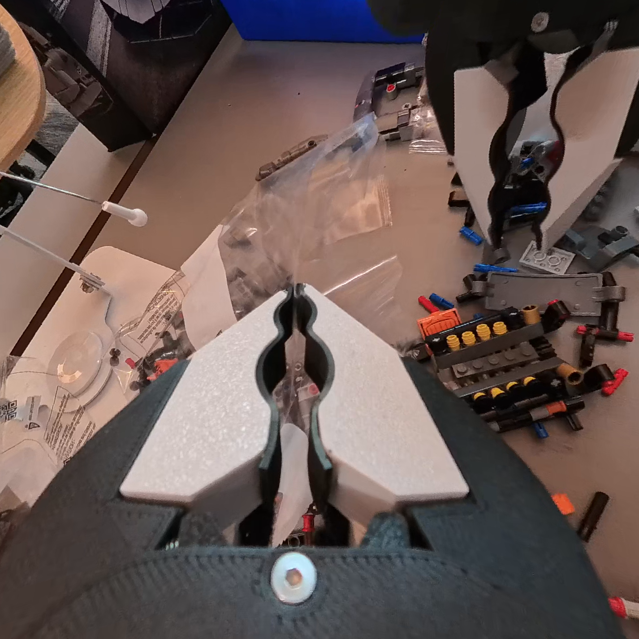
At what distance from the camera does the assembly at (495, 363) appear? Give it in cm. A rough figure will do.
19

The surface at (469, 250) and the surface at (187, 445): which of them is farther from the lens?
surface at (469, 250)

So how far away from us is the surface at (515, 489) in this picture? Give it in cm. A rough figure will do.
7

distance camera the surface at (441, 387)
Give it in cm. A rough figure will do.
9

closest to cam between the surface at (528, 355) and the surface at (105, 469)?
surface at (105, 469)

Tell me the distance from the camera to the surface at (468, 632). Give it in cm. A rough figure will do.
4

